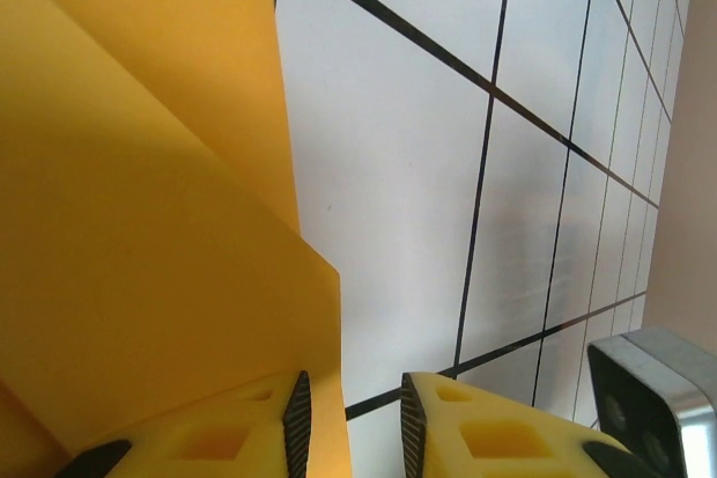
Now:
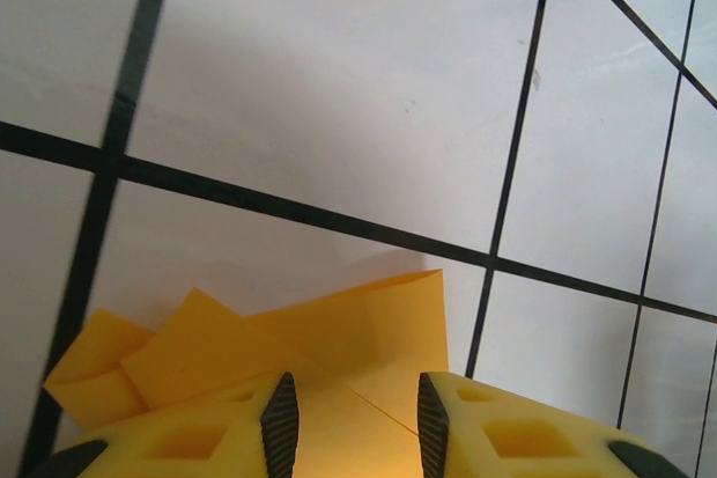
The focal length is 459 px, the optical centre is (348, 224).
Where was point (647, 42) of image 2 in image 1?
out of view
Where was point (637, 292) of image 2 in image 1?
[489, 77]
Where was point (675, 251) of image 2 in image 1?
[528, 45]
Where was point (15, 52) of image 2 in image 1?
out of view
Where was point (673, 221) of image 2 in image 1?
[525, 7]
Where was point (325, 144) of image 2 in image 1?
out of view
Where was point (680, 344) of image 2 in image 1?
[533, 158]
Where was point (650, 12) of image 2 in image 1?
out of view
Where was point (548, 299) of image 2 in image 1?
[375, 39]
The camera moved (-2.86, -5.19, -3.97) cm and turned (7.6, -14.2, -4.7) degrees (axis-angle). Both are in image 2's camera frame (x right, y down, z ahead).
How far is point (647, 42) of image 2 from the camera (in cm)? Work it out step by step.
In image 1: out of view, so can't triangulate
Depth by eye ≈ 17.4 cm
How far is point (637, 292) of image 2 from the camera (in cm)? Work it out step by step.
In image 1: (489, 77)
Lens distortion: small
Without the rotation = (489, 77) rotated by (-7.6, 14.2, 4.7) degrees = (630, 147)
Shift in y = 147 - 292 = -145 px
Pixels from centre = 147 - 224 = -77 px
Depth = (focal length * move down - pixels from centre * move ahead) / shift = (459 * (-5.19) - (-77) * (-3.97)) / (-145) = (-2382.21 - 305.69) / (-145) = -2687.9 / (-145) = 18.5 cm
